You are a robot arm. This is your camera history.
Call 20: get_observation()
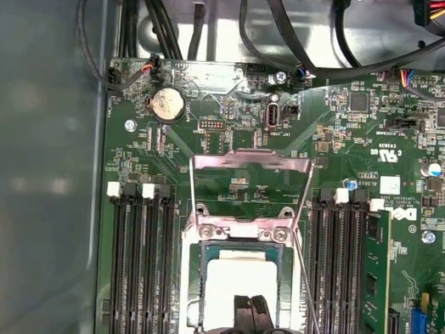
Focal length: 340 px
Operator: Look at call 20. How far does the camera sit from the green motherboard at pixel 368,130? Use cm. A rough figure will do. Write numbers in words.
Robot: twenty-one centimetres
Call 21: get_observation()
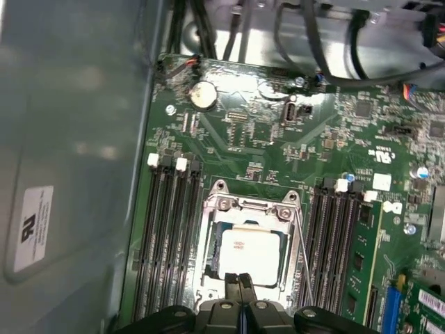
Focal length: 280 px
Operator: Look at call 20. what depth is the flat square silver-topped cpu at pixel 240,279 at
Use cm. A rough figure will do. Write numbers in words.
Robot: twenty centimetres
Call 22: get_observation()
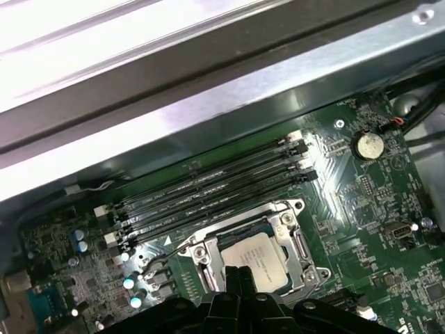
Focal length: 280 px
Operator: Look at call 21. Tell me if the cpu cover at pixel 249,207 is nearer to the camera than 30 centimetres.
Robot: yep
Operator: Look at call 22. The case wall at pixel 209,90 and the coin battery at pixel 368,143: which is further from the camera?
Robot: the coin battery
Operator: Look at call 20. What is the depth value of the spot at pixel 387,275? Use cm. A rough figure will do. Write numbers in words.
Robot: eighteen centimetres
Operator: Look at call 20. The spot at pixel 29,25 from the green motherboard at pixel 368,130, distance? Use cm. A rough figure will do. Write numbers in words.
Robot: nineteen centimetres
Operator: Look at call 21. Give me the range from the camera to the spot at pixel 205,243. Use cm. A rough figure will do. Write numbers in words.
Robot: twenty-one centimetres
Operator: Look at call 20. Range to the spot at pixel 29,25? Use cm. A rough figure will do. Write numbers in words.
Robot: fourteen centimetres
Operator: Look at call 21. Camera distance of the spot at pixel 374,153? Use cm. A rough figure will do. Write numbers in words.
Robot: twenty-one centimetres
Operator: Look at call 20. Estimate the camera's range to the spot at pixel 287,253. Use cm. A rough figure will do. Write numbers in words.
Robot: twenty-one centimetres
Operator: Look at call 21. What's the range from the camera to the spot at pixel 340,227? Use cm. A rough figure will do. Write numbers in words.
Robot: twenty-one centimetres
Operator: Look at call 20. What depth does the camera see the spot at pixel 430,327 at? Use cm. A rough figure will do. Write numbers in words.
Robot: nineteen centimetres
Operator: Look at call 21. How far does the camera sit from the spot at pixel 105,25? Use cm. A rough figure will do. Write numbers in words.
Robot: thirteen centimetres
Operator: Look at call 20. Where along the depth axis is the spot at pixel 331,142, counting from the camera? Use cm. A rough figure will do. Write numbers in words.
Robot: twenty-one centimetres
